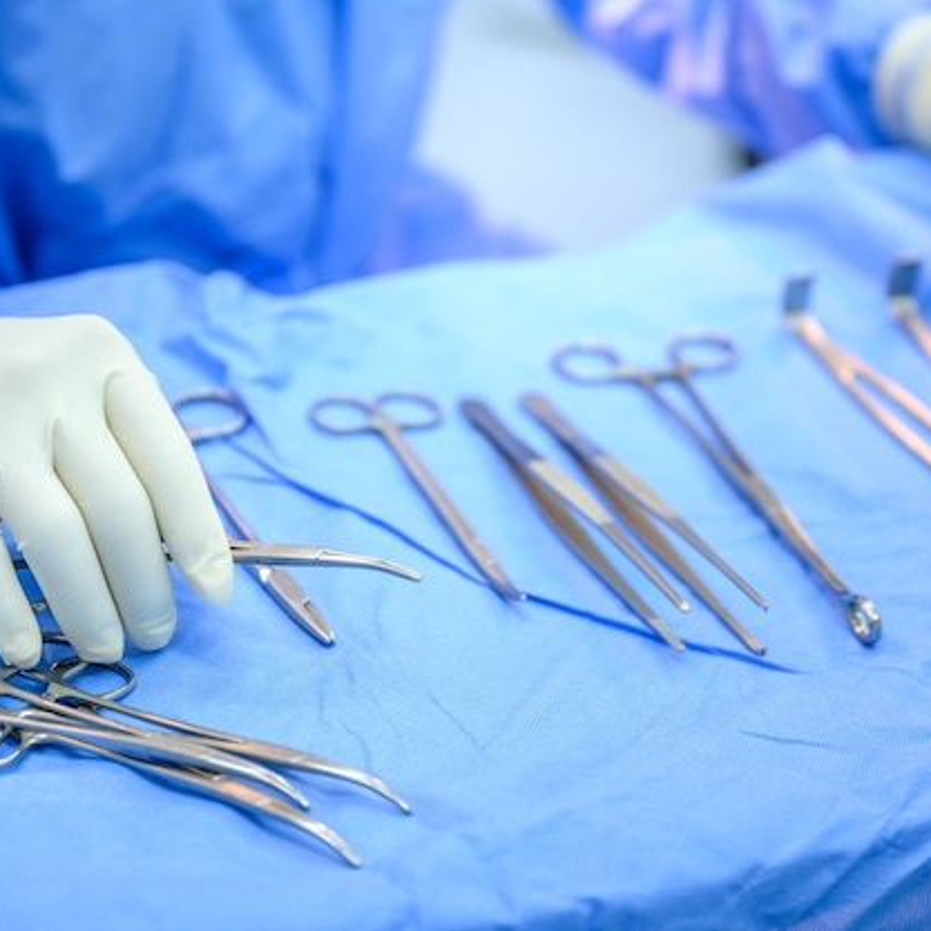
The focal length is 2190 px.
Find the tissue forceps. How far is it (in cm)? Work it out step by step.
Pixel: (717, 445)
Edges: (592, 342), (880, 635)
Apparent size = √((880 − 592)² + (635 − 342)²) = 411 px
Actual size ≈ 17.0 cm
Depth = focal length × actual size ÷ apparent size = 2190 × 17.0 ÷ 411 = 90.6 cm
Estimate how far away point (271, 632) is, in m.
0.743
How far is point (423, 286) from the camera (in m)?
0.960
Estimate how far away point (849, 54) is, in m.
1.122
